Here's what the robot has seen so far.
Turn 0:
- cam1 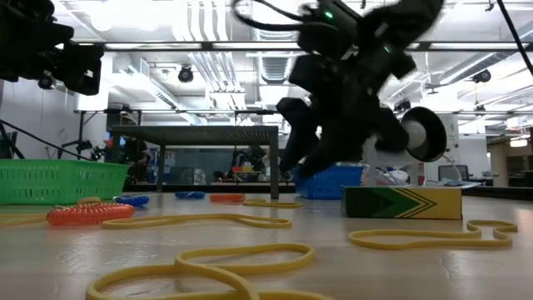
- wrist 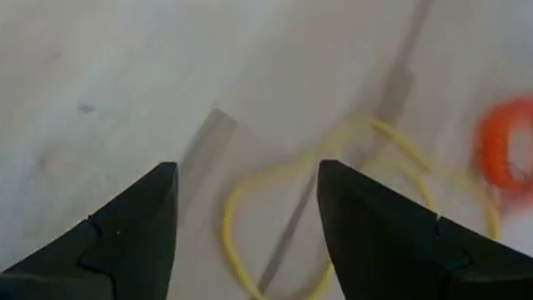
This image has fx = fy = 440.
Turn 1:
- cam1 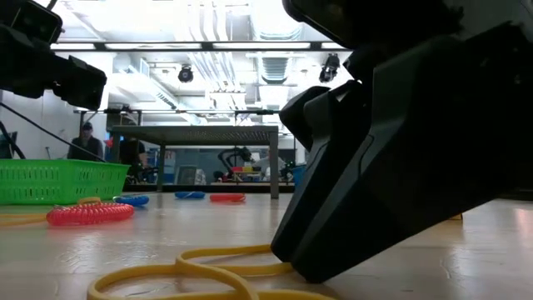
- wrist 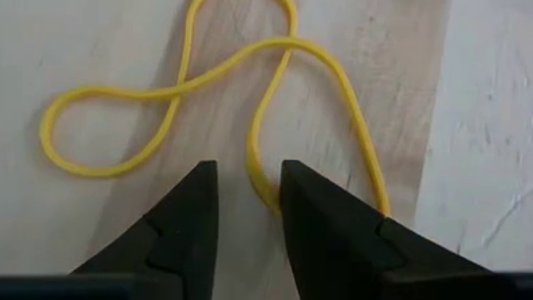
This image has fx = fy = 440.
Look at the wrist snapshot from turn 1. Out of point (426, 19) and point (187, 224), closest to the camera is point (187, 224).
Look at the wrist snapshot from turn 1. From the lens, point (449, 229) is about 113 mm away.
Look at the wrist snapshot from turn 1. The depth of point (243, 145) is 112 mm.
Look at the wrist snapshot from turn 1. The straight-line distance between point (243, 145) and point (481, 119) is 63 mm.
